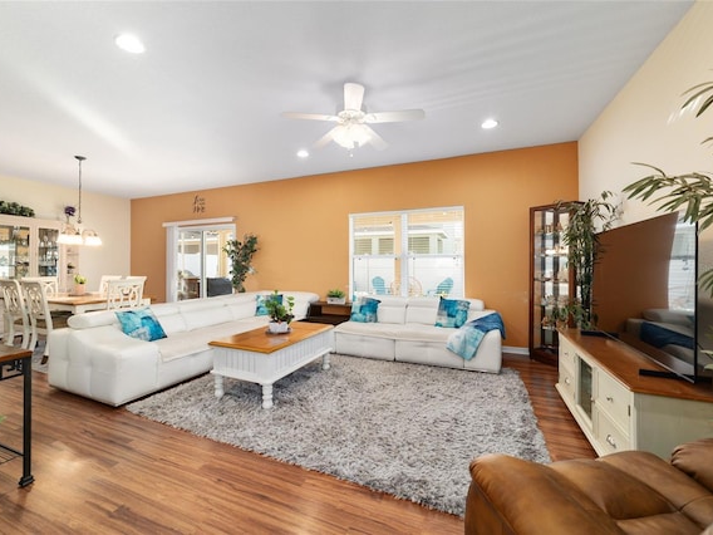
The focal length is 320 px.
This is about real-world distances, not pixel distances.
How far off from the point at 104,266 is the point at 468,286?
288 inches

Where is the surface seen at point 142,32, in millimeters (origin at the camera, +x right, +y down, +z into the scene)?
(-1456, -1595, 2122)

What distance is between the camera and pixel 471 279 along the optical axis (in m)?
4.72

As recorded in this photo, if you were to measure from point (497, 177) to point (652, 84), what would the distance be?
2.04 metres

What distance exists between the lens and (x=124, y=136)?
3784mm

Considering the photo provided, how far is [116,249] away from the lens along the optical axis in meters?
6.95

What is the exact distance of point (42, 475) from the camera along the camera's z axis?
5.96ft

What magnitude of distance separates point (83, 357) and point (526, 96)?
15.4ft

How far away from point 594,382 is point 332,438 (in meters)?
1.81

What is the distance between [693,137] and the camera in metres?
2.11

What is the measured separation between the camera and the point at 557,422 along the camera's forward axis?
2559 mm

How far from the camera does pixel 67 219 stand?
600cm

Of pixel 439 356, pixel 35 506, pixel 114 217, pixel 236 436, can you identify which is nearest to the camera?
pixel 35 506

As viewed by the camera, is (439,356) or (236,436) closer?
(236,436)

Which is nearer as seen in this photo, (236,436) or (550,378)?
(236,436)

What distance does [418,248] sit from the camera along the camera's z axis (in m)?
5.08

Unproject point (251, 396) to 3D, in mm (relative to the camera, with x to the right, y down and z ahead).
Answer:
(-975, 1188, 2933)

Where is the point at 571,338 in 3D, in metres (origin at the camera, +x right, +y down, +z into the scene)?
(1.76, 0.58, 2.73)

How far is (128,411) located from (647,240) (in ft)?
13.2

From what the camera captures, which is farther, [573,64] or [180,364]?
[180,364]

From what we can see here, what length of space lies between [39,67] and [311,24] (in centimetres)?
224

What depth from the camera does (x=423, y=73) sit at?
267 cm

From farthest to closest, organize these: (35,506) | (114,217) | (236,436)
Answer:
(114,217) > (236,436) > (35,506)
